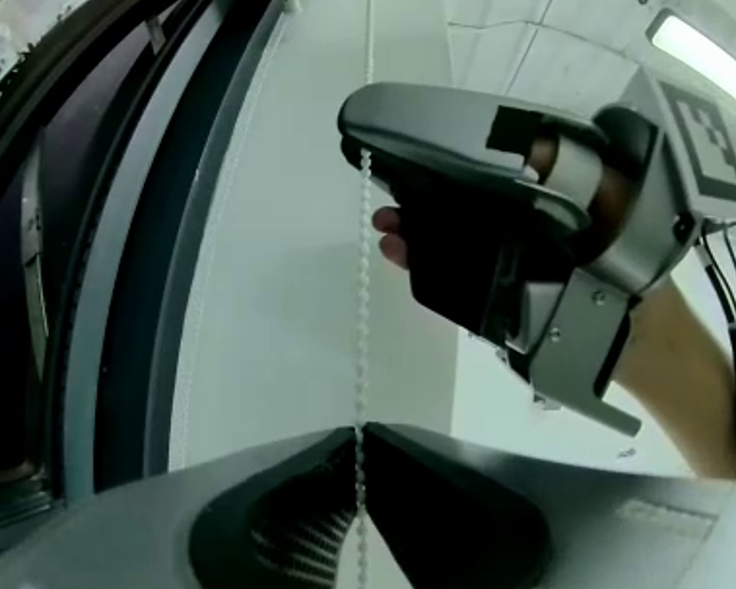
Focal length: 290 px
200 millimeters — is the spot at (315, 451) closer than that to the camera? Yes
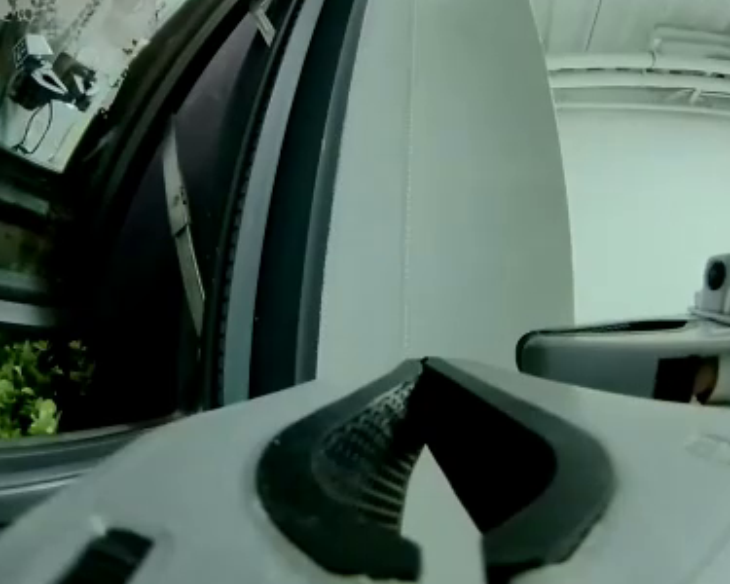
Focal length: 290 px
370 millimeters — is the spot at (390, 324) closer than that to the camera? Yes
